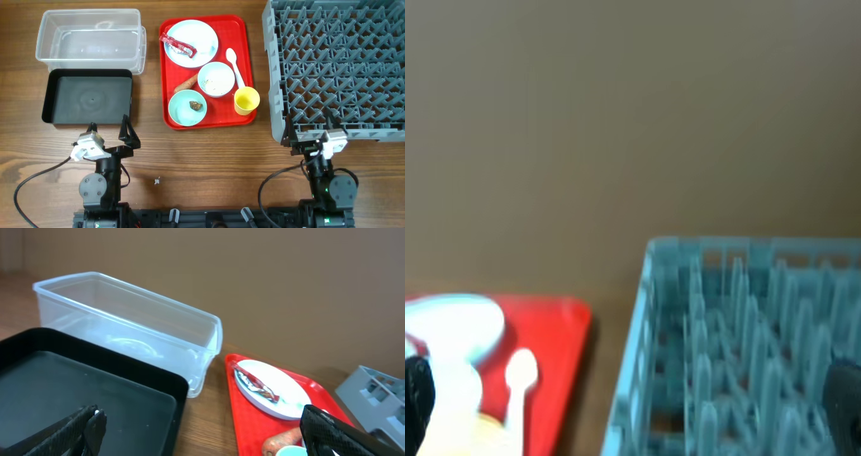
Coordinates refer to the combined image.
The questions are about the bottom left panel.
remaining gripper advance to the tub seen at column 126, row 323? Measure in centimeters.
Approximately 22.1 centimeters.
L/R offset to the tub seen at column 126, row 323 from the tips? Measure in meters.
0.115 meters left.
